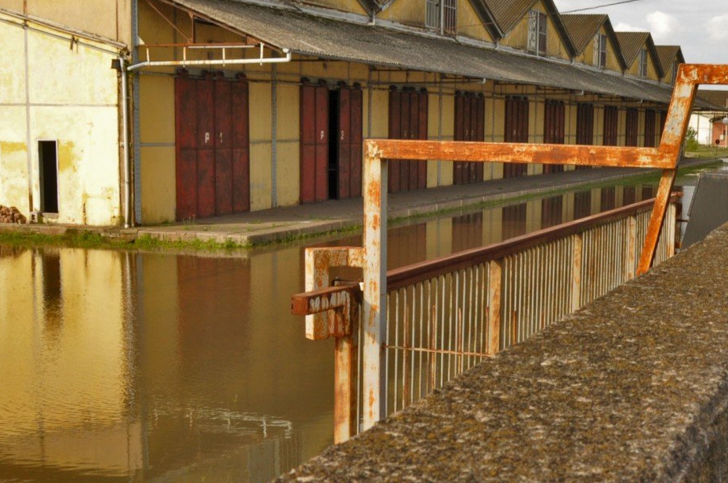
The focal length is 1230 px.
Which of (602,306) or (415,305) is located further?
(415,305)

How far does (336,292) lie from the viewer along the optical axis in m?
6.31

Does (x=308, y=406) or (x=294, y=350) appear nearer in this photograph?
(x=308, y=406)

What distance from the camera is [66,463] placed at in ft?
30.1

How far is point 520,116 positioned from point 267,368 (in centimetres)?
3551

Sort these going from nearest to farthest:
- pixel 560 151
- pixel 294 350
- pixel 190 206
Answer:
pixel 560 151 → pixel 294 350 → pixel 190 206

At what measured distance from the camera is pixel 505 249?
7.14 metres

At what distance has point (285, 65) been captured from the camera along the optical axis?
96.6ft

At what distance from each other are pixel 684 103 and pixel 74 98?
20115mm

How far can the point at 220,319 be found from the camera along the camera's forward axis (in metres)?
15.4

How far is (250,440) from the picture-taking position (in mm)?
9766

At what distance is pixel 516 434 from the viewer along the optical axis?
6.47 feet

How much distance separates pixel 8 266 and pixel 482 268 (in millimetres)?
15158

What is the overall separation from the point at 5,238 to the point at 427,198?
500 inches

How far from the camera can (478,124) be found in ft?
140

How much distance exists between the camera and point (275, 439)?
9.77 m

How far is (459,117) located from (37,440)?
106 ft

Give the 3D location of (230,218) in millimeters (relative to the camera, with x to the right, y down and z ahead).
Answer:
(-2878, -485, 27061)

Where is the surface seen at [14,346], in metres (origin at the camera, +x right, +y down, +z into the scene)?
(-3.77, 1.15, 13.58)

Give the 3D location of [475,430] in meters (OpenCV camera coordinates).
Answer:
(0.18, 0.31, 2.00)

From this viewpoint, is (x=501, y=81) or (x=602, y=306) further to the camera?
(x=501, y=81)

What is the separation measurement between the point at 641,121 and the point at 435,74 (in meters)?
34.6

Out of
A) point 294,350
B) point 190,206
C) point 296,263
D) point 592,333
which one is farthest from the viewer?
point 190,206
